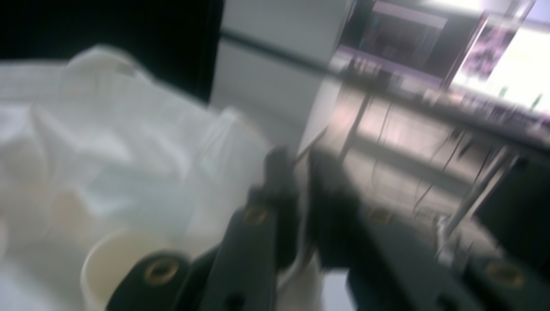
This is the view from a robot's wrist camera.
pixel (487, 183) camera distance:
150 cm
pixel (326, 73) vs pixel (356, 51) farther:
Pixel (356, 51)
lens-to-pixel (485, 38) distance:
118 cm
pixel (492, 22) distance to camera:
115 cm
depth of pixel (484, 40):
118 cm
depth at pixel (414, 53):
131 cm
